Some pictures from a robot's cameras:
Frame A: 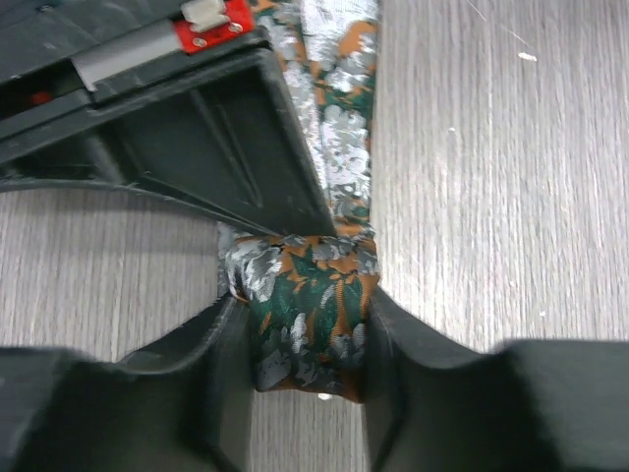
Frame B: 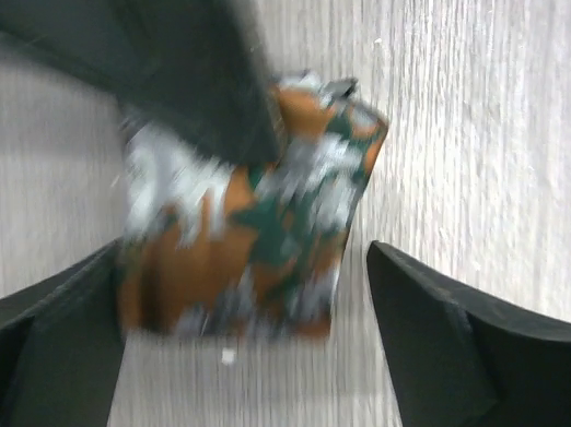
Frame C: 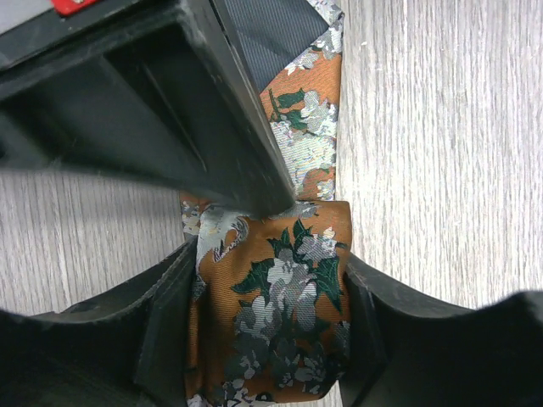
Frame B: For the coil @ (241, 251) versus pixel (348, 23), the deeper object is pixel (348, 23).
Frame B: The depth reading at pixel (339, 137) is 104 mm.
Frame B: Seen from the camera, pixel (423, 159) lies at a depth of 162 mm.
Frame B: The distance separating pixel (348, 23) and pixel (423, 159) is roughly 57 mm.
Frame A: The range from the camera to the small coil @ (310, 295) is 115 mm.
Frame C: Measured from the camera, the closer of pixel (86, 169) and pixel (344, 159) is pixel (86, 169).
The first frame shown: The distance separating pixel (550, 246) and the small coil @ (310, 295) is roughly 125 mm.
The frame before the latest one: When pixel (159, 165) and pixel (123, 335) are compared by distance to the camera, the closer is pixel (159, 165).
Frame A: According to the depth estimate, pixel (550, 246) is 174 mm from the camera.
